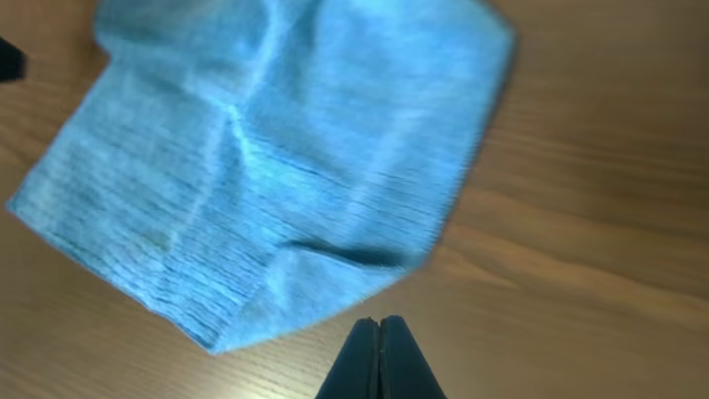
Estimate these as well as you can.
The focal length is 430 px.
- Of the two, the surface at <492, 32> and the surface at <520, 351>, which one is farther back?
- The surface at <492, 32>.
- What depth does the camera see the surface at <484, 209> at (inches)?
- 9.7 inches.
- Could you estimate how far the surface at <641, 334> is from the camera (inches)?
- 8.4 inches.
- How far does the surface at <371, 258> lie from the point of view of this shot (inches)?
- 10.1 inches.
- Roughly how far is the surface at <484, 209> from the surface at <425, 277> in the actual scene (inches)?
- 2.1 inches.
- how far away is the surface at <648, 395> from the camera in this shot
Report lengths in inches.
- 8.2 inches.
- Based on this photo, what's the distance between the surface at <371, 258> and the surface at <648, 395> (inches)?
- 6.2 inches.
